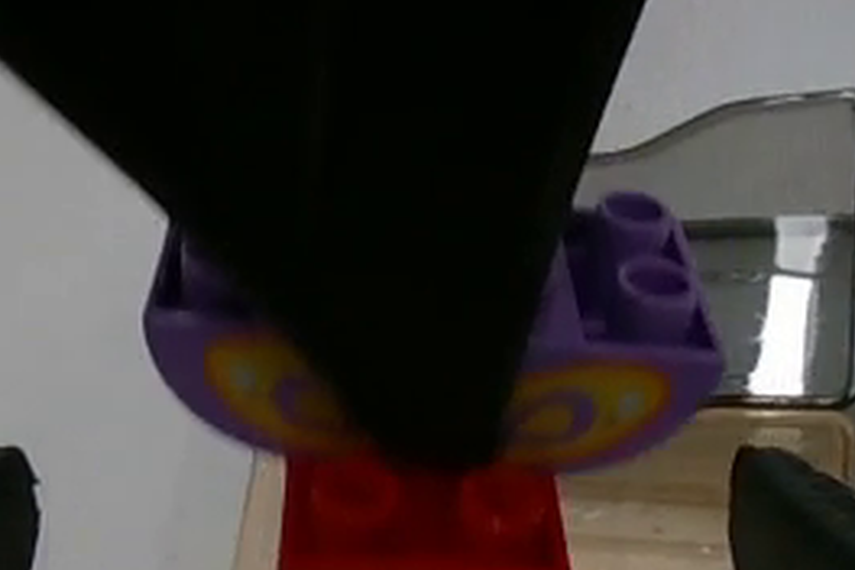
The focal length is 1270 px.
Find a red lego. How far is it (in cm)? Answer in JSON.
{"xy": [380, 539], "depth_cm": 13.4}
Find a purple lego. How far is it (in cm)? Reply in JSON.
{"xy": [623, 351], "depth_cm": 13.1}
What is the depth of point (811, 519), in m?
0.118
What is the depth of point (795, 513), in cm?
12.3
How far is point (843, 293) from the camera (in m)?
0.290
